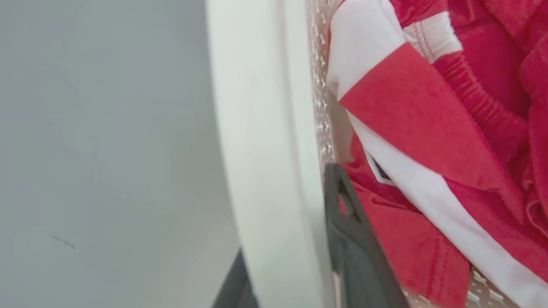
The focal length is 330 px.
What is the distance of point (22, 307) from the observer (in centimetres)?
20.7

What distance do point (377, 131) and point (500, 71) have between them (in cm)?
5.2

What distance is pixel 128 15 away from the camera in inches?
7.36

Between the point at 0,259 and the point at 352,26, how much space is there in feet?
0.786

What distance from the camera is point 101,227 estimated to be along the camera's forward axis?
19.9 centimetres

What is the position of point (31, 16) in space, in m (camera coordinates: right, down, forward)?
(-0.135, -0.077, 0.189)

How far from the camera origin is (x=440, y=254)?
0.138 metres

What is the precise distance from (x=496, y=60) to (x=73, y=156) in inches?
8.56

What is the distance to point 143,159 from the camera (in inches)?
7.65

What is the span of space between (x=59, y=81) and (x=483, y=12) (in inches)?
8.53

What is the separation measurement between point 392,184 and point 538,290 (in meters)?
0.071

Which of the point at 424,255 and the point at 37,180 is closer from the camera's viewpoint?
the point at 424,255

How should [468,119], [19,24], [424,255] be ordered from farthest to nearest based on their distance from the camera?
[19,24], [424,255], [468,119]

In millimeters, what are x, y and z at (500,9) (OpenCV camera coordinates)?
(84, -54, 115)

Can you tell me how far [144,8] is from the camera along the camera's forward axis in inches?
7.32

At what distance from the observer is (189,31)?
18.6cm

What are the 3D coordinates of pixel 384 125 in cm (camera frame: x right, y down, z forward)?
(4.5, -1.2, 13.3)

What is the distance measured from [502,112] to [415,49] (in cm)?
4.0

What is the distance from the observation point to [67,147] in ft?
0.642

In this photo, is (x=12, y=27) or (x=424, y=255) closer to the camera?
(x=424, y=255)

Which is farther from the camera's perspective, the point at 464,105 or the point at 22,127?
the point at 22,127

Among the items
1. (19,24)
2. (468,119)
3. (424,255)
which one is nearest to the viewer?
(468,119)

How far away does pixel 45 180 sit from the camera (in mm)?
198
